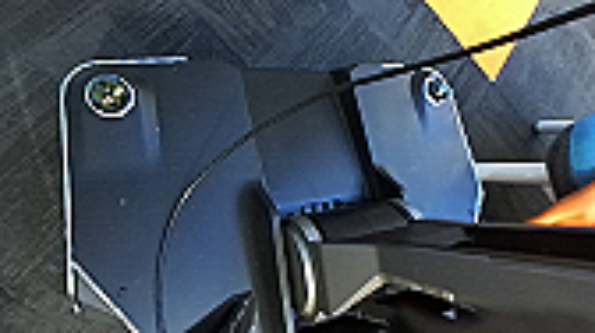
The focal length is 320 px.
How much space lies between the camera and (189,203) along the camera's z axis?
39.4 cm

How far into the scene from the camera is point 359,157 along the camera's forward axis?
55.5 centimetres

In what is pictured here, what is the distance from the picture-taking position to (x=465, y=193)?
0.593 m

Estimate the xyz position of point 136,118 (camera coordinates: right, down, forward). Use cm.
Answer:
(-19.9, -7.2, 40.1)

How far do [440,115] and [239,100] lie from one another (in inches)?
15.50

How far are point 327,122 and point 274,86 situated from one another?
0.363 ft

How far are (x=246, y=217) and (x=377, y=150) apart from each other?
26.1 cm

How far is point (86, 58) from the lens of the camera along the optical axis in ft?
2.078

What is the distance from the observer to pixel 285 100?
0.543 meters

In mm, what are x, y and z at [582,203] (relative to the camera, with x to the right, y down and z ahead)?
(541, 53, 589)

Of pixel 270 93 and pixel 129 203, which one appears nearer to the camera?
pixel 129 203

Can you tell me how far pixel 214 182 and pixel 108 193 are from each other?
0.403ft

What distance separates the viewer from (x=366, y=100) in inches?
21.77

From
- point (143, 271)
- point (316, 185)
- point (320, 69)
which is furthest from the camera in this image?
point (320, 69)

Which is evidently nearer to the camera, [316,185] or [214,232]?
[214,232]

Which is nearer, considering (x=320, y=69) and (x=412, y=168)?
(x=412, y=168)

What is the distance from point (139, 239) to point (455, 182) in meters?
0.531

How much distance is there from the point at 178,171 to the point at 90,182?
99mm

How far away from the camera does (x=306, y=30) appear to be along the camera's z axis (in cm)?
83.9

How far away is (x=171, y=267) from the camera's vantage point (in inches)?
14.54

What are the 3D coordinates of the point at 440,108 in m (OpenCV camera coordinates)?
(0.286, -0.130, 0.613)

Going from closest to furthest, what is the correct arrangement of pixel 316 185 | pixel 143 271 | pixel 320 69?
pixel 143 271 < pixel 316 185 < pixel 320 69

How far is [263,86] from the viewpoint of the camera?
1.766 ft
